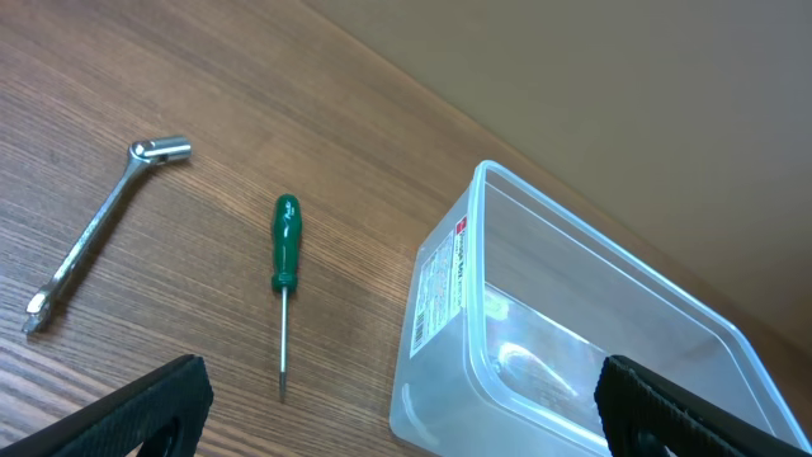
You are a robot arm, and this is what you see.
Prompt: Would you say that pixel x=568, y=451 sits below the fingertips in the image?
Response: yes

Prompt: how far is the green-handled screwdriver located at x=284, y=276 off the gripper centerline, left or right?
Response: 7.3 cm left

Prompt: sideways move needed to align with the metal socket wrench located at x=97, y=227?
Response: 15.7 cm left

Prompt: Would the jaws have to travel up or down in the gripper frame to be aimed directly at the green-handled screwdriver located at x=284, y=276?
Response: down

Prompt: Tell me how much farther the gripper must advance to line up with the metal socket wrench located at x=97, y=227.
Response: 11.6 cm

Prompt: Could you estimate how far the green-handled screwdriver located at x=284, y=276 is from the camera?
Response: 25.0 cm

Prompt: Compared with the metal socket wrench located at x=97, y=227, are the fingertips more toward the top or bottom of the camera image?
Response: bottom

